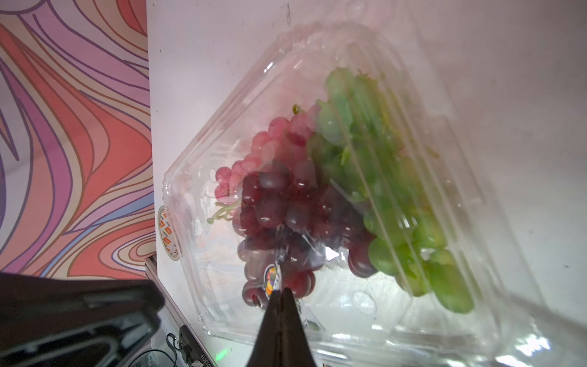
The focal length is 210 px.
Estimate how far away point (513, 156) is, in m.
0.107
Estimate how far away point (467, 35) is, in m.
0.108
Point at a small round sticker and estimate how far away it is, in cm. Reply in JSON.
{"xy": [166, 232], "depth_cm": 38.0}
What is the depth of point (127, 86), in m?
0.408
